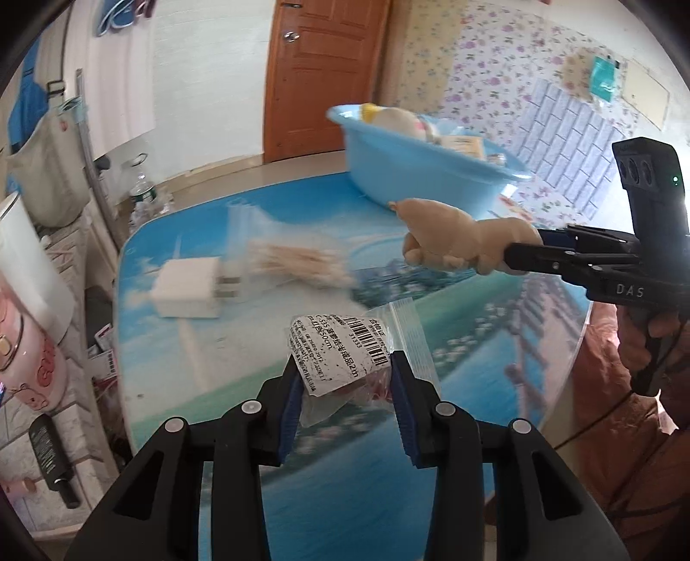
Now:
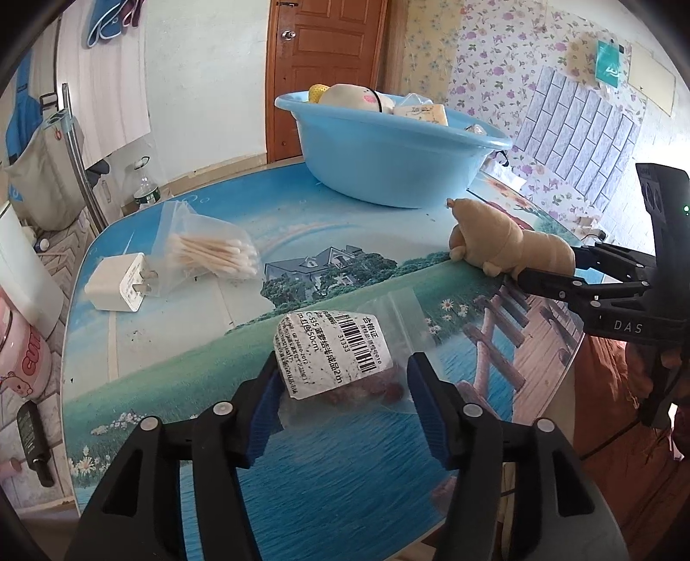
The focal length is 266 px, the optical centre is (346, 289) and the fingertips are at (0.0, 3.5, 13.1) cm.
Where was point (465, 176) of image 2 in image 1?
[491, 201]
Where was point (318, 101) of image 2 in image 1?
[371, 121]
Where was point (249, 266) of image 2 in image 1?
[343, 275]
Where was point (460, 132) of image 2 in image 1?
[495, 166]
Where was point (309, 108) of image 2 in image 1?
[366, 128]
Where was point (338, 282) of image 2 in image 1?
[409, 289]
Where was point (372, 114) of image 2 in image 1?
[425, 143]
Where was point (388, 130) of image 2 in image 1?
[436, 157]
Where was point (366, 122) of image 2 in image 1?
[418, 148]
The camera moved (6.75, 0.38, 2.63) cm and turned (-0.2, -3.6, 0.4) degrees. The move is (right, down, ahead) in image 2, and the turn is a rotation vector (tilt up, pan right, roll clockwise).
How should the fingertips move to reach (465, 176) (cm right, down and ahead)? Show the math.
Match in image 1: (491, 201)
Lens distortion: too large to triangulate
Depth ≈ 21.9 cm
Right of the camera ≈ 11.3 cm
Down from the camera ≈ -10.7 cm
From the fingertips = (right, down, depth) − fingertips = (11.3, -10.7, 21.9) − (0.0, 3.5, 13.1) = (11.3, -14.2, 8.8) cm
Would closing now pinch that exact spot? no
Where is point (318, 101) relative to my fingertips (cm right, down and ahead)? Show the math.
Match in image 1: (371, 121)
Lens distortion: too large to triangulate
Depth ≈ 21.3 cm
Right of the camera ≈ -2.8 cm
Down from the camera ≈ -18.5 cm
From the fingertips = (right, down, depth) − fingertips = (-2.8, -18.5, 21.3) − (0.0, 3.5, 13.1) = (-2.8, -22.0, 8.2) cm
Would closing now pinch that exact spot? no
